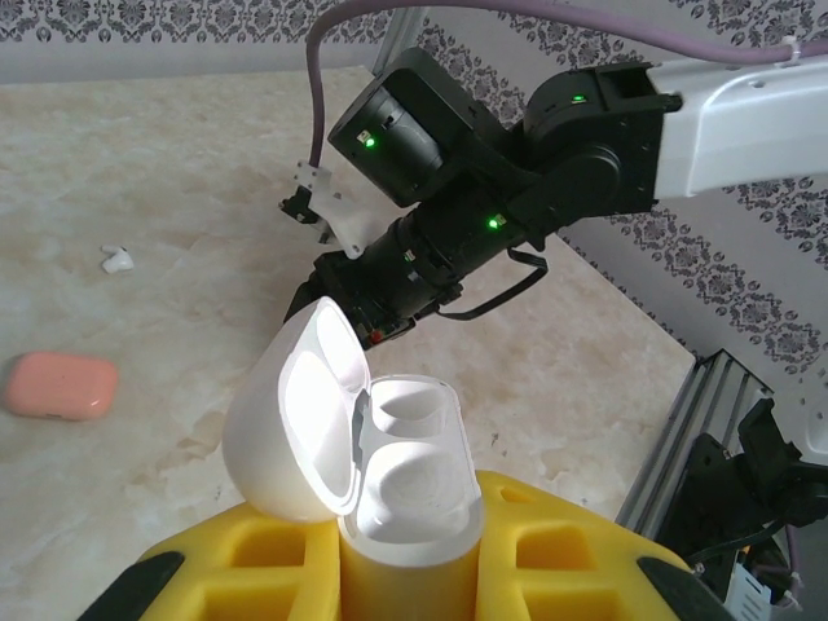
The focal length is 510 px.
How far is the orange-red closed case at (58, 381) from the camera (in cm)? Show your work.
True size ~ 4.4 cm
Edge pixels: (55, 418), (61, 352)
Size in pixels = sqrt((61 - 55)**2 + (418 - 352)**2) = 66 px
Depth = focal length * true size / size in pixels = 510 * 4.4 / 66 = 34.0 cm
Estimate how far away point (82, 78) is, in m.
0.561
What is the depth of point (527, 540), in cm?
6.8
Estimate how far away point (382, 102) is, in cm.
26.0
